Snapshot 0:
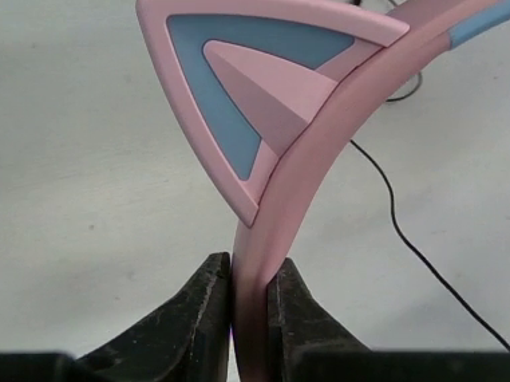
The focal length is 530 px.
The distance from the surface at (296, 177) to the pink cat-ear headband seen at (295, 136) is 9 mm.
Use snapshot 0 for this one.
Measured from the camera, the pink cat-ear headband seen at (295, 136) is 116 mm away.
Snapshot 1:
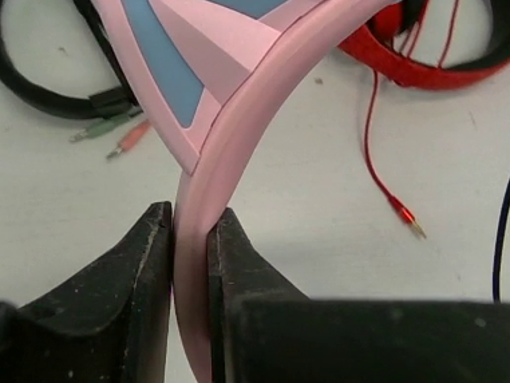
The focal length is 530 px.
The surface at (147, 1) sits 106 mm from the camera.
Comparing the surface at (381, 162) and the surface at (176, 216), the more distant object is the surface at (381, 162).
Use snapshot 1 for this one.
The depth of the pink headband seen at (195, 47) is 110 mm.
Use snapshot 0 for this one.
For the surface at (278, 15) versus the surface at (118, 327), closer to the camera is the surface at (278, 15).
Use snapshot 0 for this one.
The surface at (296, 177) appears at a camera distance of 117 mm.
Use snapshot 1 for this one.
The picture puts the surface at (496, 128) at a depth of 436 mm.
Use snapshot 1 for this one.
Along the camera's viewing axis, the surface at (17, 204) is 365 mm out.
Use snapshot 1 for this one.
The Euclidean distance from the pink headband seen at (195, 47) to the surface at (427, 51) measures 379 mm.
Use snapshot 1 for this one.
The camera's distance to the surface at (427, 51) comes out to 444 mm.
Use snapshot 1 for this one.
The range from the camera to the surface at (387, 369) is 34 mm.
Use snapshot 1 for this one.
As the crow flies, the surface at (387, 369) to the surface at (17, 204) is 376 mm.
